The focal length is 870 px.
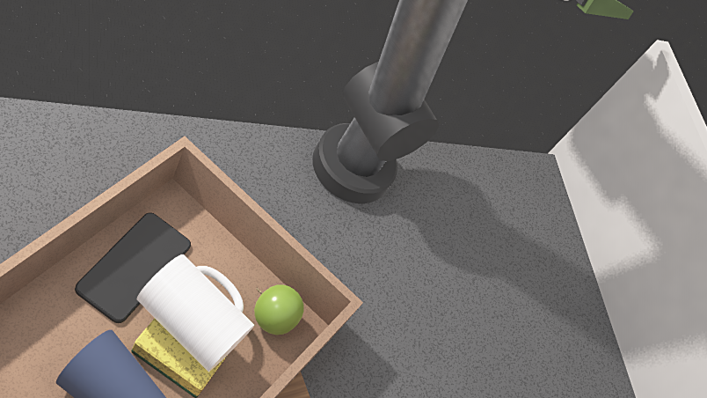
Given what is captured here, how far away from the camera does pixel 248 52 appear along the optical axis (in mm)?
2121

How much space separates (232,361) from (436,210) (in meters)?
0.402

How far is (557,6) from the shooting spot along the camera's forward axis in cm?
271.9

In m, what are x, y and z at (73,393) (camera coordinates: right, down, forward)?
(-0.286, 0.198, 0.880)

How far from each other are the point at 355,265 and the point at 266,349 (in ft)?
0.603

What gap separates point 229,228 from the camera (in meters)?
1.098

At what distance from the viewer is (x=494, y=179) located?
1.338 meters

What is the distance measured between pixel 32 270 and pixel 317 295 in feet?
1.087

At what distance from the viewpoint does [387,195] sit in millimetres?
1239

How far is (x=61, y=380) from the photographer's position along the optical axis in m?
0.877

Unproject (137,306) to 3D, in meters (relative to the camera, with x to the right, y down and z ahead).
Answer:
(-0.250, 0.125, 1.001)

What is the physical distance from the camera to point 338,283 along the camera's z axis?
1.036m

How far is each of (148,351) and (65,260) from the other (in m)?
0.153

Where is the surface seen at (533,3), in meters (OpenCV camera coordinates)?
(0.556, -0.605, 2.682)

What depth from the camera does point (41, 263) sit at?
0.953m

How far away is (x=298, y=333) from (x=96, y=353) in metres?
0.269

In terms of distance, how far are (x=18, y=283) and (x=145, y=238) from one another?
0.160m

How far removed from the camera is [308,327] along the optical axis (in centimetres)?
107.1
